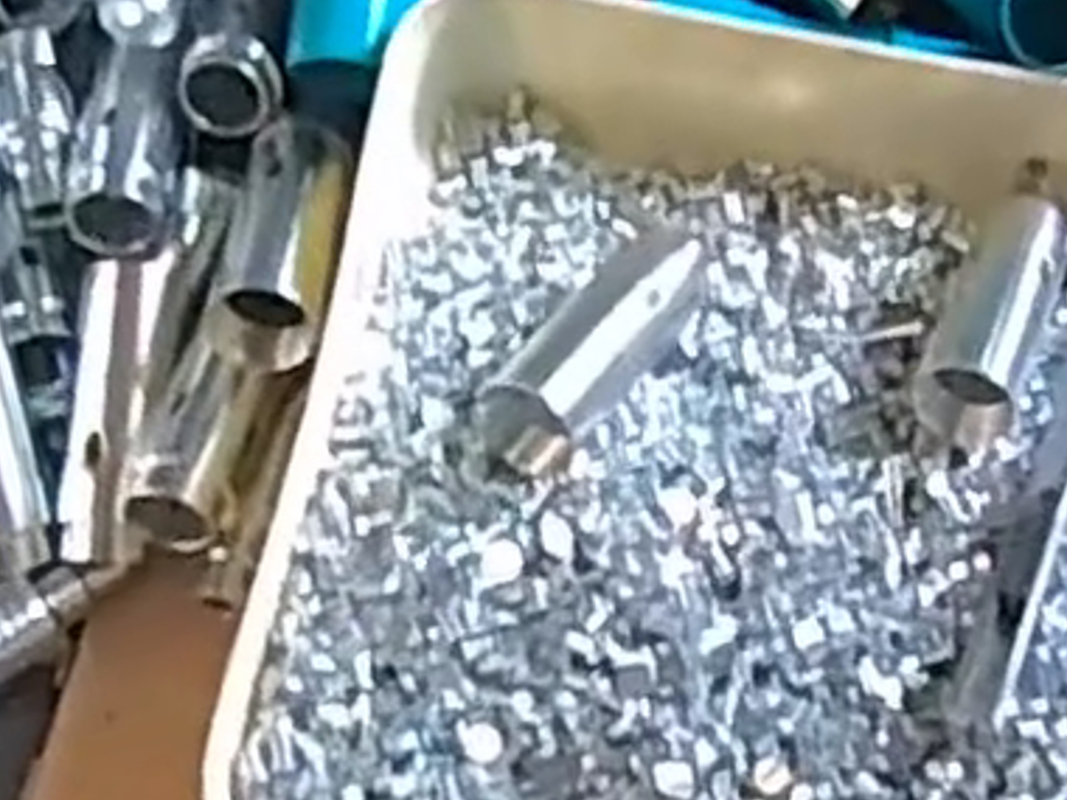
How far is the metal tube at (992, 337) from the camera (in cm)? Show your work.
Edge pixels: (1040, 193), (941, 448)
Real span: about 6.5 cm
Span in pixels = sqrt((1040 - 941)^2 + (448 - 193)^2) = 274 px
Focal length: about 1820 px
Distance = focal length * real span / span in pixels = 1820 * 6.5 / 274 = 43.2 cm
